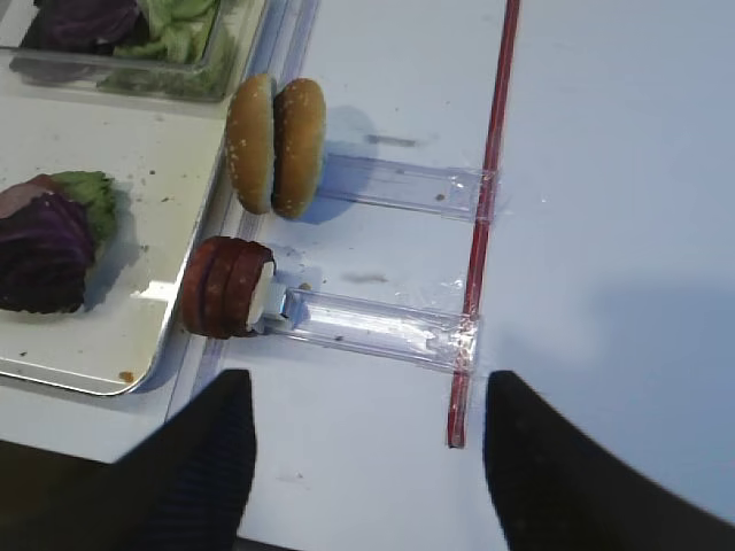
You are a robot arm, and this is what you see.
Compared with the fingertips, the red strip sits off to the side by 8.5 cm right.
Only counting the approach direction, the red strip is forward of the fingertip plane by 28.8 cm.
